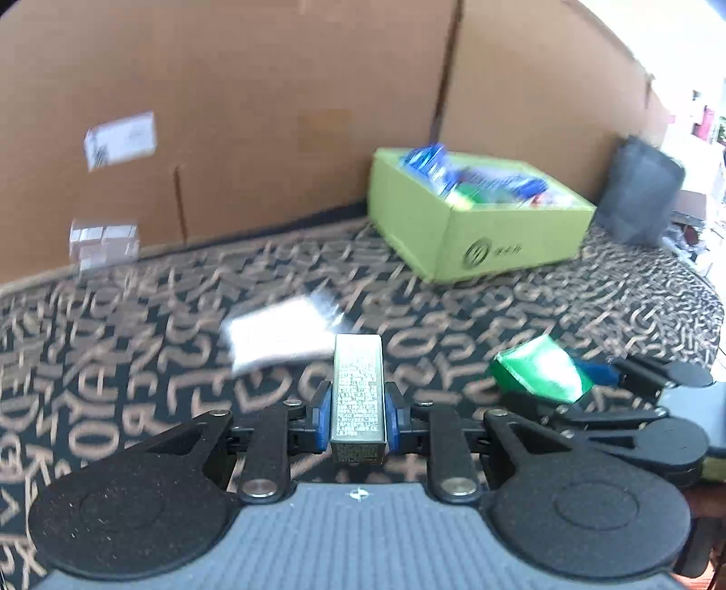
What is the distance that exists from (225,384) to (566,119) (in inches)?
27.19

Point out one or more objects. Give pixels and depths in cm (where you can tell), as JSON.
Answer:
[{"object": "yellow-green cardboard box", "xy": [477, 227], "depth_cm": 30.7}, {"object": "green box", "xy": [542, 370], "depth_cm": 20.9}, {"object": "dark bag", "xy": [645, 195]}, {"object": "narrow silver-grey box", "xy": [357, 386]}, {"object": "clear plastic bag", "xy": [282, 336]}]

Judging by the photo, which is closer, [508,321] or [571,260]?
[508,321]

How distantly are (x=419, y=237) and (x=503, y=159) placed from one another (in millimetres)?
292

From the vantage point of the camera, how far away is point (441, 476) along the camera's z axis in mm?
63

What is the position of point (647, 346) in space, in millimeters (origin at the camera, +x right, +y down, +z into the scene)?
(353, 48, 299)

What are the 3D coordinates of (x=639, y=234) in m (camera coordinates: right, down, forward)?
(0.640, -0.165, 0.559)

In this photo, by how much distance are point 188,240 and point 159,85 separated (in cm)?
19.1

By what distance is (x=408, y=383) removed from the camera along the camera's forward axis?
239 millimetres

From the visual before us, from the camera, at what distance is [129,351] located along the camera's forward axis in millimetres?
224

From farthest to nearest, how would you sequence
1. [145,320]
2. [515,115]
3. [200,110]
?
1. [515,115]
2. [200,110]
3. [145,320]

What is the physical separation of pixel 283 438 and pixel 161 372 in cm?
18.5

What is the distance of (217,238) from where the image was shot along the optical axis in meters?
0.379

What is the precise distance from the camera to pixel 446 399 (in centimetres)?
23.0

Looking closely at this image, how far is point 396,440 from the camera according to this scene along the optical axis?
0.320ft

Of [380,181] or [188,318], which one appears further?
[380,181]

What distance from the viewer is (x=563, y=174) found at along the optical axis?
22.64 inches

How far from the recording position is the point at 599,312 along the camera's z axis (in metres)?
0.336
